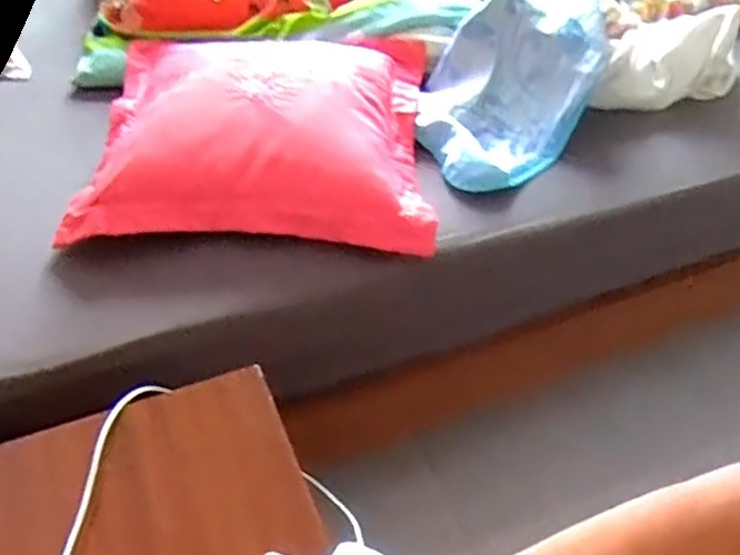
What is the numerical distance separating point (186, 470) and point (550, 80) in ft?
2.656

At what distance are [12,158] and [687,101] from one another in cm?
107.9

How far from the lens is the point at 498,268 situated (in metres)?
1.100

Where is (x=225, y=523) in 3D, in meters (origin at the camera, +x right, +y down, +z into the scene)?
(-0.132, 0.223, 0.645)

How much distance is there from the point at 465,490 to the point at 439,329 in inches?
14.66

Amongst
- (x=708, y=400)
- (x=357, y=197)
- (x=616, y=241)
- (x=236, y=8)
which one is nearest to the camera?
(x=357, y=197)

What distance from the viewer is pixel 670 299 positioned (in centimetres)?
129.7

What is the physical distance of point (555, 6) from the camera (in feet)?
3.671

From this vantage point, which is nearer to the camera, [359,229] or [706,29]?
[359,229]

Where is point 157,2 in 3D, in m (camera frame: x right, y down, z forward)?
(-0.356, -0.460, 1.189)

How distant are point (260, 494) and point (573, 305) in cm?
73.6

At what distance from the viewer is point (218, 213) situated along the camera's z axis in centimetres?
90.5

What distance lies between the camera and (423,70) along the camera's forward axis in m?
1.165

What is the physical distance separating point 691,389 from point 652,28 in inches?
28.77

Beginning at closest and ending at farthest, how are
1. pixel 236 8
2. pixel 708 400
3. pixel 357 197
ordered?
pixel 357 197
pixel 236 8
pixel 708 400

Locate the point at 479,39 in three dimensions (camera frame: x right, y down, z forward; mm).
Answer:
(175, -381, 1136)

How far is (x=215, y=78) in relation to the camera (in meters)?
0.996

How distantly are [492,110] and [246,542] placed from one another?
29.63 inches

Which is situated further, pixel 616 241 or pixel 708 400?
pixel 708 400

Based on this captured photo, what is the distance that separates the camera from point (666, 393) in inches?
57.76

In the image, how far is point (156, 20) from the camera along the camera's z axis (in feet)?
3.944

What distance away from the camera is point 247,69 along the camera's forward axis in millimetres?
998

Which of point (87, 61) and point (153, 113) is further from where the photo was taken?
point (87, 61)
